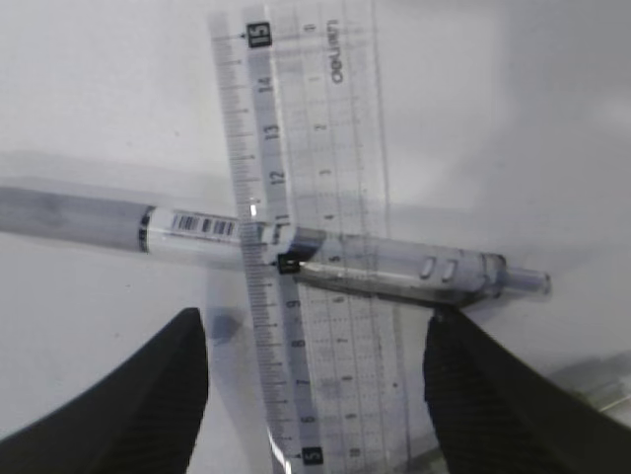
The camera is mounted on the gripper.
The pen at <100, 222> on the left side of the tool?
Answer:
yes
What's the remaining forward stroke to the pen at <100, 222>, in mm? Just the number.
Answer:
5
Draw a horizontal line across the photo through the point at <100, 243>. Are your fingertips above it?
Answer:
no
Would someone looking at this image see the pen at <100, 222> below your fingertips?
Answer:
no
